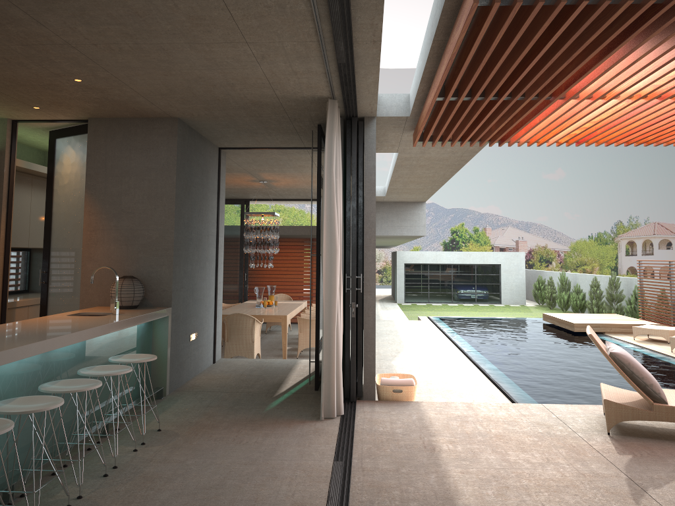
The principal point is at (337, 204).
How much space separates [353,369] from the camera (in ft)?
19.2

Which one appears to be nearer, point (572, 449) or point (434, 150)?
point (572, 449)

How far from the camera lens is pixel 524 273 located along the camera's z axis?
30.9 meters

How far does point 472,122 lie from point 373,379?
2858 mm

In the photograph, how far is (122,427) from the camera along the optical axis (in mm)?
4920

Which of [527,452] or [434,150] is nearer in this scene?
[527,452]

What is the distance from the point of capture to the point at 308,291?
1878 centimetres

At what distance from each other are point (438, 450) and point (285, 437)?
121 centimetres

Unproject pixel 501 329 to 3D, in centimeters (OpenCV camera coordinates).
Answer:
(407, 312, 1448)

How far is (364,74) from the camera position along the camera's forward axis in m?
4.80

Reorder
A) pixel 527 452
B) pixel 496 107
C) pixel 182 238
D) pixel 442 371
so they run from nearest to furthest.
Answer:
pixel 527 452 → pixel 496 107 → pixel 182 238 → pixel 442 371

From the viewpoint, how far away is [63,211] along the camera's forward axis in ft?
22.3

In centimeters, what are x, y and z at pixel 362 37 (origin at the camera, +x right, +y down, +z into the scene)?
(17, -115, 400)

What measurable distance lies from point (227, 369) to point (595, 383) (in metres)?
5.20

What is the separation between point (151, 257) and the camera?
245 inches

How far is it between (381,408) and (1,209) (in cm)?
459

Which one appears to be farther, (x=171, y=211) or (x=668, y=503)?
(x=171, y=211)

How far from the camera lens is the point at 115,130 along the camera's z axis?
6.38 metres

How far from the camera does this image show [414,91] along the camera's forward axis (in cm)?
555

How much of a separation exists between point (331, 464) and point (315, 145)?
4.66 meters

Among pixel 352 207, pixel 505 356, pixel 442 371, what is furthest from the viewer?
pixel 505 356

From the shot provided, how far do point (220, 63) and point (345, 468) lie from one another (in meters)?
3.14

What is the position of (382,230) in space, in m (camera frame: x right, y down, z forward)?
(1.22, 0.71, 15.79)
